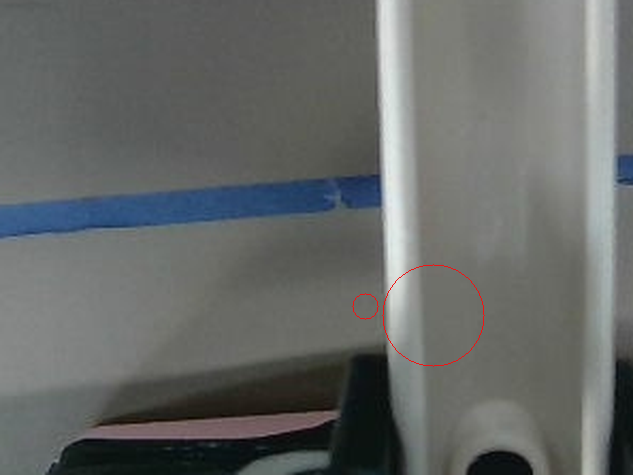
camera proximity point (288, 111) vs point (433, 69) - point (433, 69)
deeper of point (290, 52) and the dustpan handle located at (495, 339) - point (290, 52)
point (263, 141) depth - 0.261 m
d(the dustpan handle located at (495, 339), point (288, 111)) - 0.122 m
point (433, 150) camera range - 0.147 m
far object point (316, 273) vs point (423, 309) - point (316, 273)
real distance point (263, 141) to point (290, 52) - 0.025 m
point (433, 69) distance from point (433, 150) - 0.012 m
